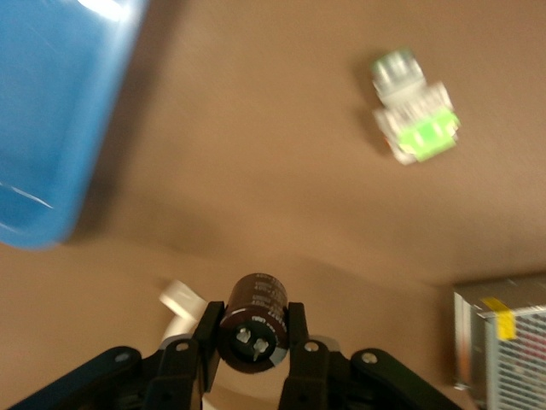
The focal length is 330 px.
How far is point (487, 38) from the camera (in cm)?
20.8
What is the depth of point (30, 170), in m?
0.24
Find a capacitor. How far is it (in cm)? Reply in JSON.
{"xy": [256, 318], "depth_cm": 13.5}
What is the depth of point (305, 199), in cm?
23.9
